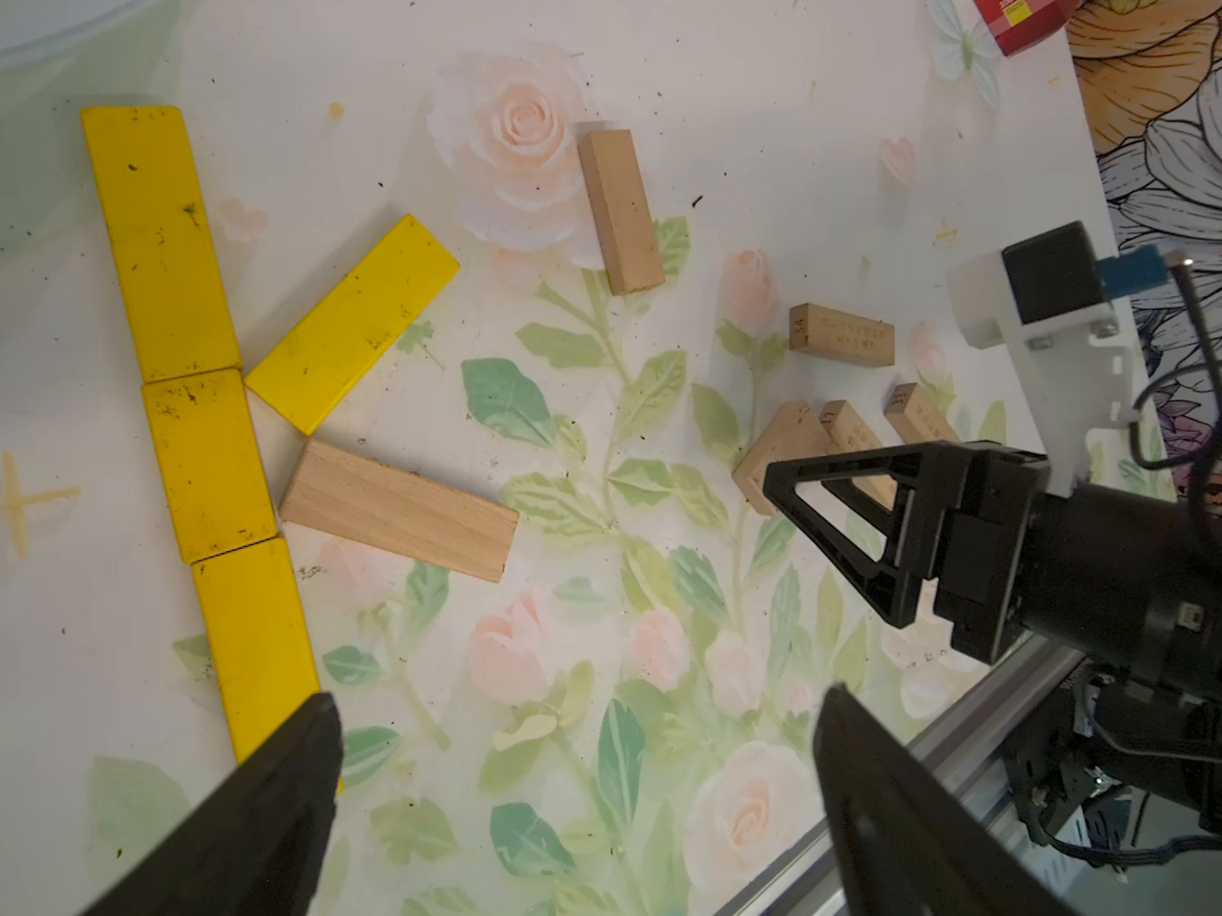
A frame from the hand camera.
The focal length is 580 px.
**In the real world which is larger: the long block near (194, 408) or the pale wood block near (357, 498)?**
The pale wood block.

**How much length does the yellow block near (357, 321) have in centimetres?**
8.8 centimeters.

